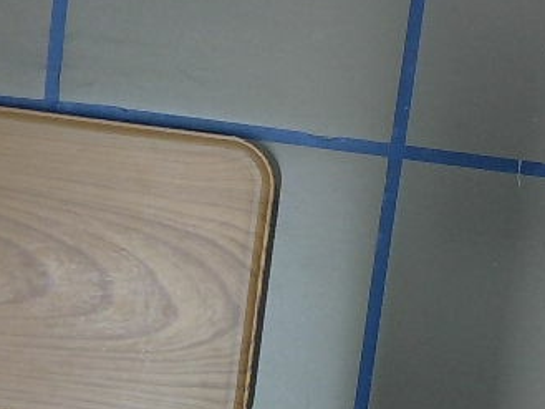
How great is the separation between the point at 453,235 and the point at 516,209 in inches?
1.89

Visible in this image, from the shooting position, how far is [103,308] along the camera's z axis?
1.812 feet

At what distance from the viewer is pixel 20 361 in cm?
55.9

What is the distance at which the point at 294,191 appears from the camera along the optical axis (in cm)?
53.9

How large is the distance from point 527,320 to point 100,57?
353 millimetres

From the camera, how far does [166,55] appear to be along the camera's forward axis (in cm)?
53.8

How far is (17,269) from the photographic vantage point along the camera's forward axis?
554 mm

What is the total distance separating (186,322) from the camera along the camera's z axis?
549 millimetres

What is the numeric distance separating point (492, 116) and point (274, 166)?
15.7 centimetres

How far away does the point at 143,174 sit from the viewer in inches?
21.41

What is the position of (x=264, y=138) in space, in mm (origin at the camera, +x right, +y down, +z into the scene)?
(-6, -46, 538)

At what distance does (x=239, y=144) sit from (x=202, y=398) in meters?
0.182

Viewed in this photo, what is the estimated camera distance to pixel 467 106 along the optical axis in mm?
526

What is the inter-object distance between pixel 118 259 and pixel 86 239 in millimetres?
26

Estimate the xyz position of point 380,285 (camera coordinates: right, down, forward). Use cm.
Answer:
(7.6, 5.8, 54.0)

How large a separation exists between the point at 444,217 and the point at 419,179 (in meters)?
0.032

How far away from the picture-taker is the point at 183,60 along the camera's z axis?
0.538 metres

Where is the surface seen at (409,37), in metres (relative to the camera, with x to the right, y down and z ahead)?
(0.095, -0.116, 0.525)
